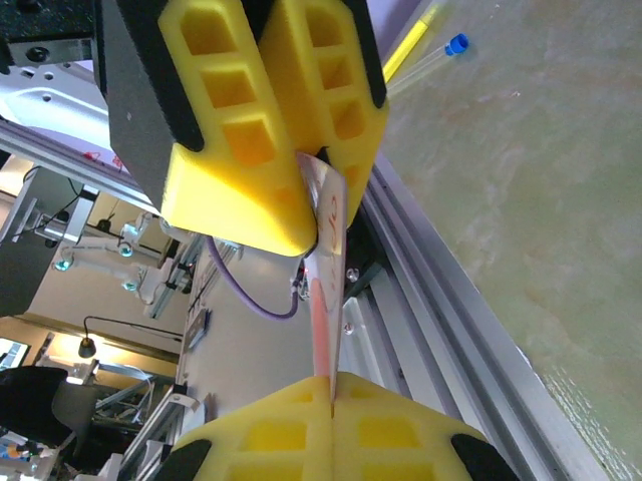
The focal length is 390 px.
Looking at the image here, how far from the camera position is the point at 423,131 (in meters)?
0.390

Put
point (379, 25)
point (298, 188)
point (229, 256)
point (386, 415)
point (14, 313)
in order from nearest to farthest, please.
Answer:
1. point (386, 415)
2. point (298, 188)
3. point (379, 25)
4. point (229, 256)
5. point (14, 313)

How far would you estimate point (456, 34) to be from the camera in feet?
1.347

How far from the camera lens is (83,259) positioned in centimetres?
119.8

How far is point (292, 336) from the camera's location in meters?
0.451

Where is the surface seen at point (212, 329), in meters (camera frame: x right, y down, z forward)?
(-0.208, 0.164, 0.727)

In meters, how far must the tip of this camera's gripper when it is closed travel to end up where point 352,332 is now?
0.268

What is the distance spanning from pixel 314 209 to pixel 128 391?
3674 millimetres

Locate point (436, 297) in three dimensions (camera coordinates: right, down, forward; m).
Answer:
(0.084, 0.042, 0.291)

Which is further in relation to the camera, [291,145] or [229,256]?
[229,256]

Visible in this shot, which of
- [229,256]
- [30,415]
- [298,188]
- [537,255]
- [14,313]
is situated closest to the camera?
[298,188]

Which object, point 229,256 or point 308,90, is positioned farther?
point 229,256

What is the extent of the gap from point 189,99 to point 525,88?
29.6 centimetres

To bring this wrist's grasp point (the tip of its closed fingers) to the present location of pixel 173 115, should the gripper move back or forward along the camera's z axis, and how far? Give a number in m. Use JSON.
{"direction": "back", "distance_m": 0.019}

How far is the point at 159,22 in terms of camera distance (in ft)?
0.240

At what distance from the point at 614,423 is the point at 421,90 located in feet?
1.166

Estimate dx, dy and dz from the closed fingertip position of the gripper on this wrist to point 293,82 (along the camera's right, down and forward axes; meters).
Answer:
(-0.009, -0.076, 0.005)

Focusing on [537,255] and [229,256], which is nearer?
[537,255]

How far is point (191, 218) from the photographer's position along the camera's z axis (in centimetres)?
9.5

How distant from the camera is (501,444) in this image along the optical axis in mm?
206

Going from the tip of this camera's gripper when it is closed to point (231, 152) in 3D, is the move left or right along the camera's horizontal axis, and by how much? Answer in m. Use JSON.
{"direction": "left", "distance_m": 0.021}

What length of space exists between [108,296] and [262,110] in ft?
11.467

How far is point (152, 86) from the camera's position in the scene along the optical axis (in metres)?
0.072

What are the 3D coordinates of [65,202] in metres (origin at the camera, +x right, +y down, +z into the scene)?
(-0.538, -0.080, 0.807)

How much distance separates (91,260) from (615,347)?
1.340m

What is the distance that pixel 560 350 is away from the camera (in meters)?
0.198
